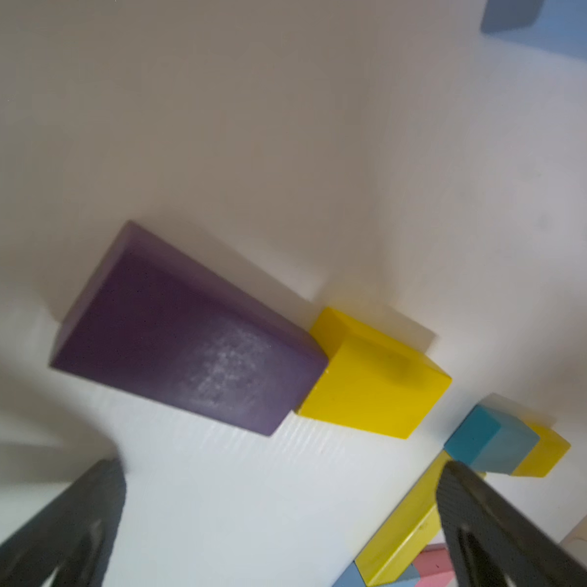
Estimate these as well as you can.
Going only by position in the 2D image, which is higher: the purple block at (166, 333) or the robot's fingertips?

the purple block at (166, 333)

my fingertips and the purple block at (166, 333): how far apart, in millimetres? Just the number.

55

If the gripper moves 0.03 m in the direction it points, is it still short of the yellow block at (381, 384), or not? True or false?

false

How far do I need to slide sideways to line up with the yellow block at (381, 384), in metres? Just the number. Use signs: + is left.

-0.032

